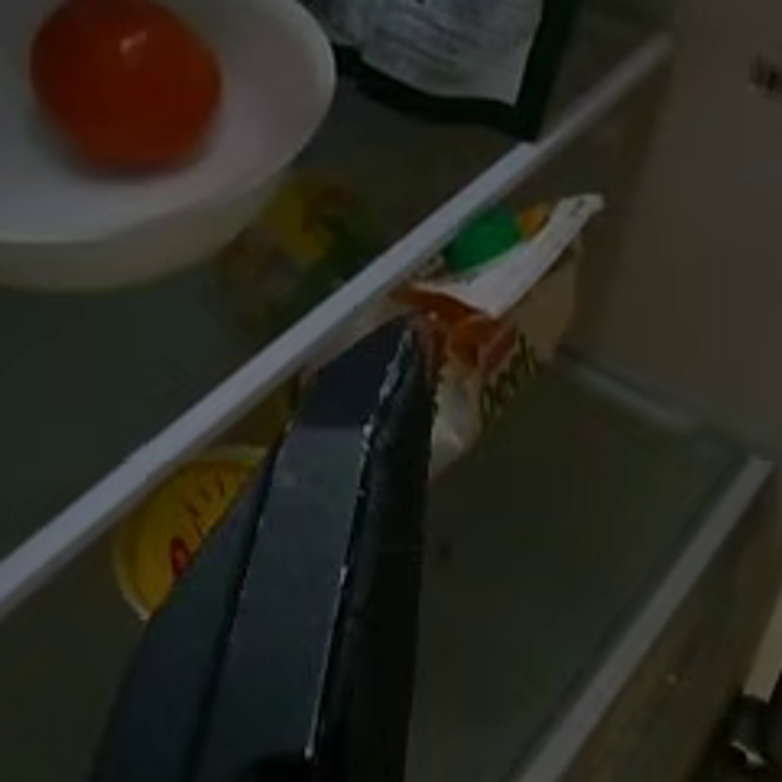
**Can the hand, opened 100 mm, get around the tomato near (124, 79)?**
yes

